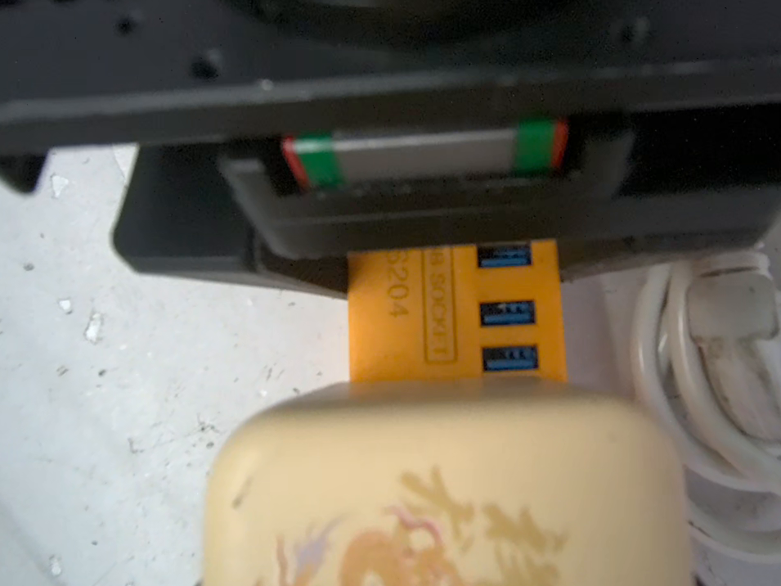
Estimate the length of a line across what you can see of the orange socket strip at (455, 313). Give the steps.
True span ≈ 4.2 cm
Edges: (348, 318), (561, 310)
Apparent span = √((561 - 348)² + (318 - 310)²) = 213 px
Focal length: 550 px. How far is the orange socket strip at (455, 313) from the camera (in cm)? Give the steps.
Distance = focal length × true span / apparent span = 550 × 4.2 / 213 = 10.8 cm
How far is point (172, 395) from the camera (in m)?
0.151
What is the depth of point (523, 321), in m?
0.108
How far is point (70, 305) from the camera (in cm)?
15.3
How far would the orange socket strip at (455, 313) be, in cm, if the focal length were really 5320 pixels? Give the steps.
Distance = focal length × true span / apparent span = 5320 × 4.2 / 213 = 104.9 cm
